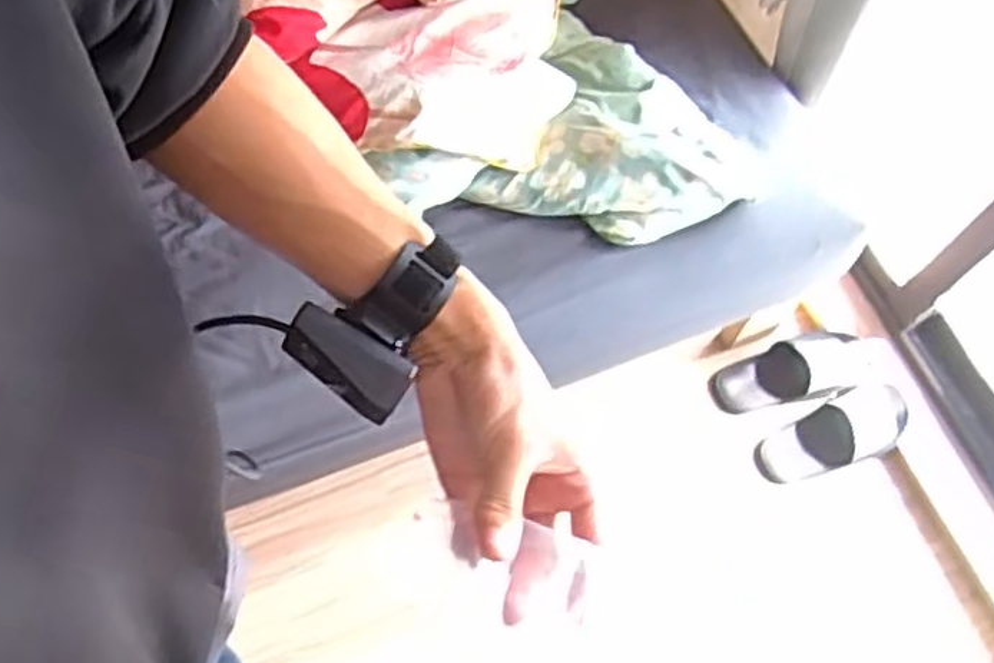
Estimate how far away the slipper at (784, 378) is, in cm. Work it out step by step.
Edges: (708, 389), (878, 353)
Real size parallel to the image plane ≈ 29.1 cm
Size in the image = √((878 − 708)² + (389 − 353)²) = 174 px
Focal length ≈ 940 px
Depth = focal length × real size / size in the image = 940 × 29.1 / 174 = 157.2 cm
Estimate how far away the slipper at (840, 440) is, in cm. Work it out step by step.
Edges: (754, 459), (907, 408)
Real size parallel to the image plane ≈ 26.5 cm
Size in the image = √((907 − 754)² + (459 − 408)²) = 161 px
Depth = focal length × real size / size in the image = 940 × 26.5 / 161 = 154.7 cm
